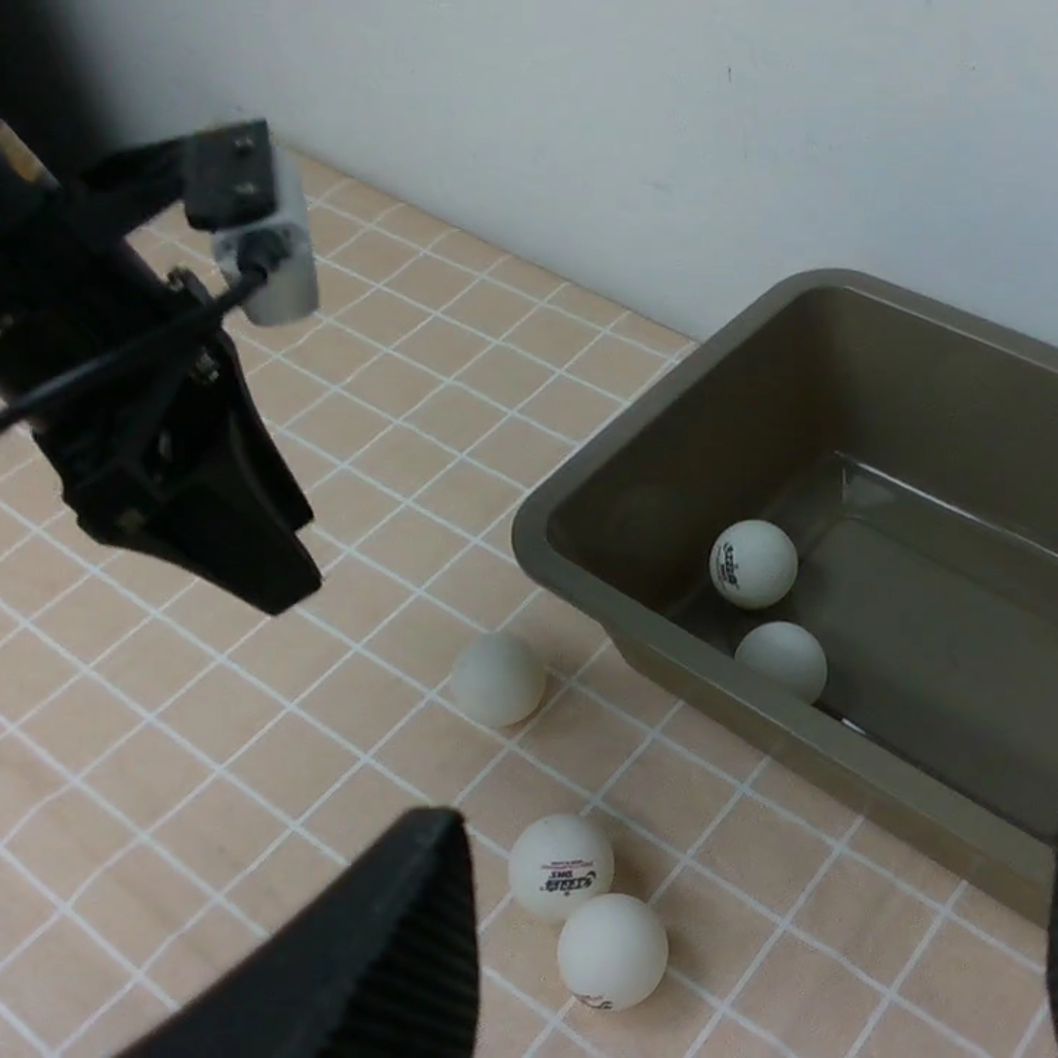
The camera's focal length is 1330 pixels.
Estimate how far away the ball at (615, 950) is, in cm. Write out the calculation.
True size ≈ 3.9 cm
Endpoints: (573, 993), (653, 913)
Size in pixels = √((653 − 573)² + (993 − 913)²) = 113 px
Distance = focal length × true size / size in pixels = 1330 × 3.9 / 113 = 45.9 cm
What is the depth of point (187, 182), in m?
0.39
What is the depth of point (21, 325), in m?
0.38
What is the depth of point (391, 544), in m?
0.66
